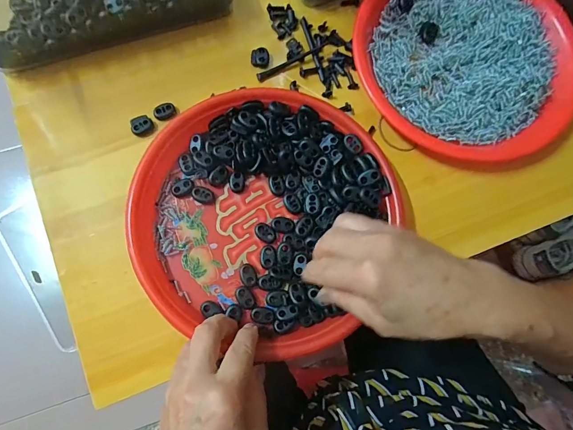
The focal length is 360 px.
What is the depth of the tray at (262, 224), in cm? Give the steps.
Opposite edges: (125, 222), (410, 222)
Physical span ~ 25.7 cm
Span in the image = 410 - 125 = 285 px
Distance from the camera = focal length * physical span / span in the image = 360 * 25.7 / 285 = 32.5 cm
